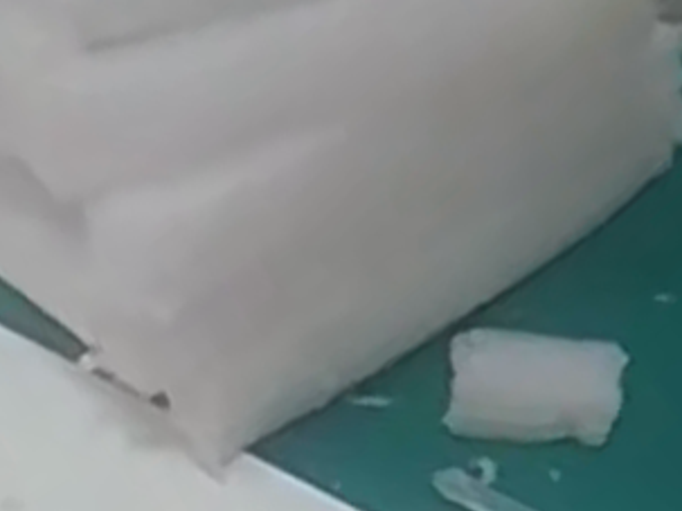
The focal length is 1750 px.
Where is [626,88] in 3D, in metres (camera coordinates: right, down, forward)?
(0.085, -0.049, 0.519)

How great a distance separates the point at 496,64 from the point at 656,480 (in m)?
0.13

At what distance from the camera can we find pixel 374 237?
455 mm

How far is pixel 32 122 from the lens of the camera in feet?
1.31

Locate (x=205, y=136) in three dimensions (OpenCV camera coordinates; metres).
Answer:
(-0.032, -0.028, 0.408)

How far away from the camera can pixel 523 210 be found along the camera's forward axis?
0.51 m

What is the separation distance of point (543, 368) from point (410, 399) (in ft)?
0.13

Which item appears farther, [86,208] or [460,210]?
[460,210]

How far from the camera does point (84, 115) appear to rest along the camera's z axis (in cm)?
39.4

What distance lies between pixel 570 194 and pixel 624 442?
0.266 feet

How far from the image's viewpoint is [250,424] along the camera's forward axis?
46.8 centimetres

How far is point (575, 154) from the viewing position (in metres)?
0.52

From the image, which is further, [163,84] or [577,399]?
[577,399]

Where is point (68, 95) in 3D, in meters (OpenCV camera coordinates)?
(-0.061, -0.036, 0.391)

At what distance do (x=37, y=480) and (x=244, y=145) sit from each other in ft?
0.37

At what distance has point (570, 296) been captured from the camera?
0.54 meters

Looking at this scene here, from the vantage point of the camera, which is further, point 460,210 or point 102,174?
point 460,210

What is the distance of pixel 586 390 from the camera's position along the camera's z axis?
19.66 inches

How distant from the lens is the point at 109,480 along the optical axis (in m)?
0.46

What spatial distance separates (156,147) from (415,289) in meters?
0.11

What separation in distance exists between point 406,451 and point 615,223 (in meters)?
0.12
